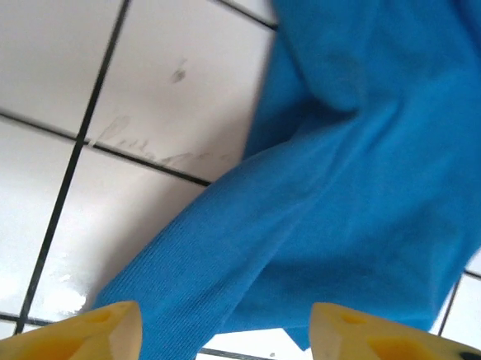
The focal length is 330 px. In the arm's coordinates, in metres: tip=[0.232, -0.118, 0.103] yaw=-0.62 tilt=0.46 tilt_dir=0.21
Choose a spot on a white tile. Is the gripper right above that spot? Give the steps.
White tile: at (176, 103)
Where the gripper would land: (176, 249)
Gap right in the picture ≈ 0.007 m
Gap up in the picture ≈ 0.076 m
Picture right, in the arm's axes = (cos(yaw), sin(yaw)) = (cos(-0.62), sin(-0.62)) = (0.814, -0.581)
Picture up, in the arm's axes = (-sin(yaw), cos(yaw)) = (0.581, 0.814)
Move = gap right × picture right + gap up × picture up = 0.007 × (0.814, -0.581) + 0.076 × (0.581, 0.814) = (0.050, 0.058) m
Goal = tip + move = (0.232, -0.118) + (0.050, 0.058) = (0.282, -0.060) m
Distance to move = √(0.050² + 0.058²) = 0.077 m
Lined up (within 0.02 m)? 0.077 ≥ 0.02, so no
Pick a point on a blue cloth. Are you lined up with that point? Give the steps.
Blue cloth: at (351, 205)
Where the gripper would land: (176, 249)
Gap right in the picture ≈ 0.122 m
Gap up in the picture ≈ 0.015 m
Picture right, in the arm's axes = (cos(yaw), sin(yaw)) = (cos(-0.62), sin(-0.62)) = (0.814, -0.581)
Picture up, in the arm's axes = (-sin(yaw), cos(yaw)) = (0.581, 0.814)
Move = gap right × picture right + gap up × picture up = 0.122 × (0.814, -0.581) + 0.015 × (0.581, 0.814) = (0.108, -0.059) m
Goal = tip + move = (0.232, -0.118) + (0.108, -0.059) = (0.340, -0.177) m
Distance to move = √(0.108² + (-0.059)²) = 0.123 m
Lined up (within 0.02 m)? 0.123 ≥ 0.02, so no
